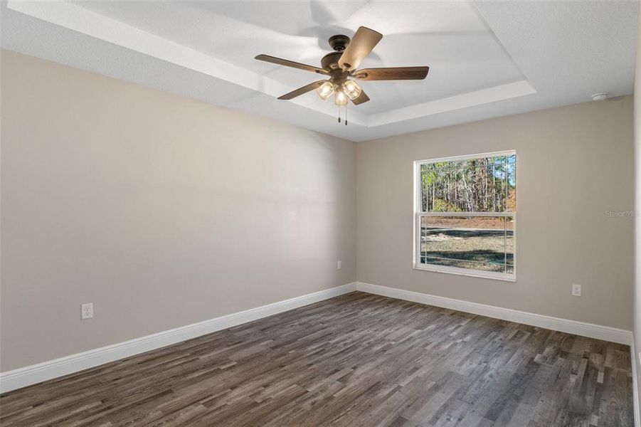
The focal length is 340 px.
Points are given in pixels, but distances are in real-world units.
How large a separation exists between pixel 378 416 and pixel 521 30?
2.58 meters

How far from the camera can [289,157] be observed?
441cm

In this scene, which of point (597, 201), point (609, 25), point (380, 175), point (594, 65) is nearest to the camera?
point (609, 25)

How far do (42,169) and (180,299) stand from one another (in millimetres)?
1592

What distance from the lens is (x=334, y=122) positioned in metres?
4.28

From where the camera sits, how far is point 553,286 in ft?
12.0

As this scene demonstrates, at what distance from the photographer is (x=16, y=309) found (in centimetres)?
245

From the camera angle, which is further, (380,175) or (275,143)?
(380,175)

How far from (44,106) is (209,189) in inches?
58.2

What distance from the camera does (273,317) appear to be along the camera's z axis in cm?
410

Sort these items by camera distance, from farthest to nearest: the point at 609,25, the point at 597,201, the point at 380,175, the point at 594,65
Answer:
the point at 380,175 → the point at 597,201 → the point at 594,65 → the point at 609,25

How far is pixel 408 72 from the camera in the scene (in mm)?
2295

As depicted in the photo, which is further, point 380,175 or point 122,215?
point 380,175

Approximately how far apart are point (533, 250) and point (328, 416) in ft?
9.80

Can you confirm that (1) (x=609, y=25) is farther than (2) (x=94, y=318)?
No

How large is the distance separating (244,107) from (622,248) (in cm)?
403

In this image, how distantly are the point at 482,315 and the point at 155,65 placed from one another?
14.1ft

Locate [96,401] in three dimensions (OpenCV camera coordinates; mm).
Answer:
(-1504, 1258, 2291)

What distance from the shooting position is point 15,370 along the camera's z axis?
2.42m

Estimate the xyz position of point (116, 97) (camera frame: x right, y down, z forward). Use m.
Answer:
(-1.75, -0.99, 2.93)

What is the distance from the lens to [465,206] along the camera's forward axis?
4.47m

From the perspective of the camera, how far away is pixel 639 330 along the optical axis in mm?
2074

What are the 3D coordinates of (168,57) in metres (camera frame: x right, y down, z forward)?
(-1.17, -1.20, 2.63)
